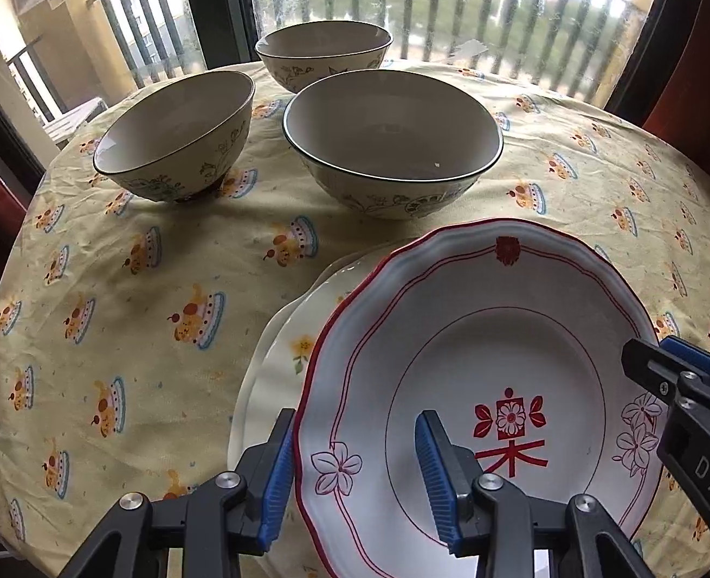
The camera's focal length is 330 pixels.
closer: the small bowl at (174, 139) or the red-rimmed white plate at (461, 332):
red-rimmed white plate
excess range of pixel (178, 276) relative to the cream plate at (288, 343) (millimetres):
62
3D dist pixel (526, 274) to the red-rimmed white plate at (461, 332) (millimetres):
39
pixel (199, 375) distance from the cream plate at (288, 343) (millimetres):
73
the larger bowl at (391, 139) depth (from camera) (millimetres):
215
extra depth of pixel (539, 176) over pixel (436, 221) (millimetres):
34
